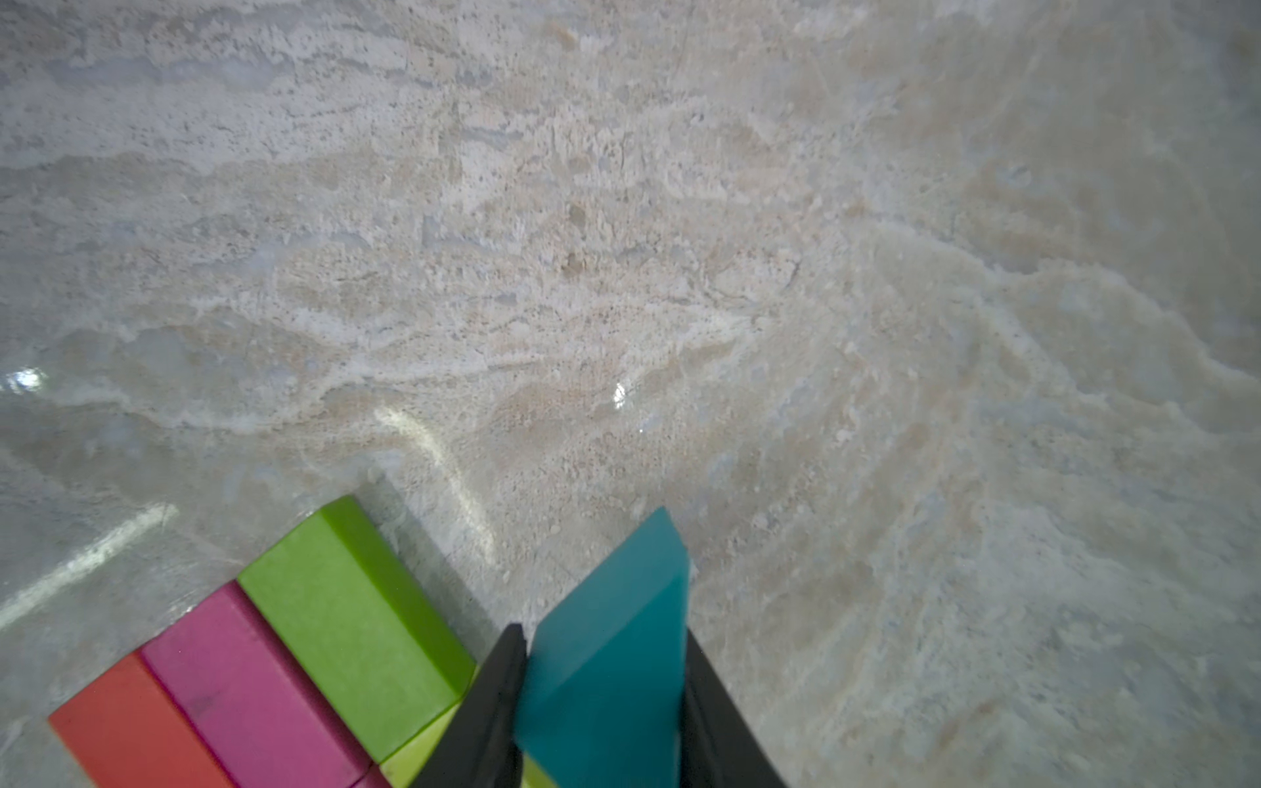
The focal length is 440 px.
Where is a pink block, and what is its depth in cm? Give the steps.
Pixel: (269, 726)
Opposite edges: (209, 746), (304, 673)
Span in pixels = sqrt((304 - 209)^2 + (746 - 673)^2) = 120 px
Real span ≈ 3.1 cm
Depth = focal length * real span / span in pixels = 440 * 3.1 / 120 = 11.4 cm
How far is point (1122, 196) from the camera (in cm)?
13.9
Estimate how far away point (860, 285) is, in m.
0.14
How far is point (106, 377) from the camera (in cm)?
13.0
